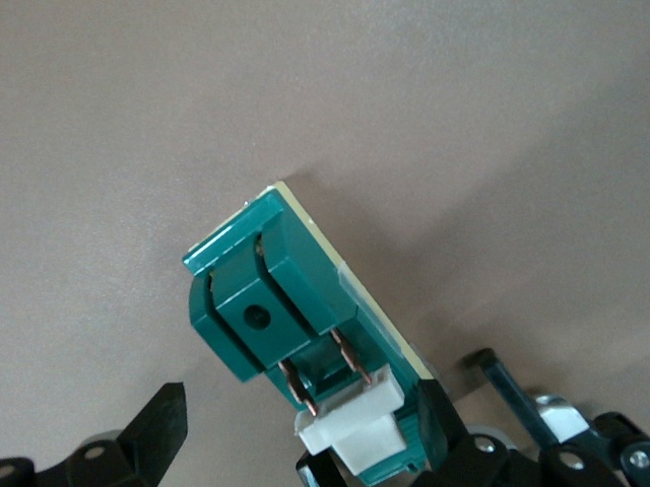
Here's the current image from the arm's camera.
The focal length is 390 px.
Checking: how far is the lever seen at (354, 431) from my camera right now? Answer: Roughly 13.2 cm.
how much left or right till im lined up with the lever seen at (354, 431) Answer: Maybe 2.0 cm right.
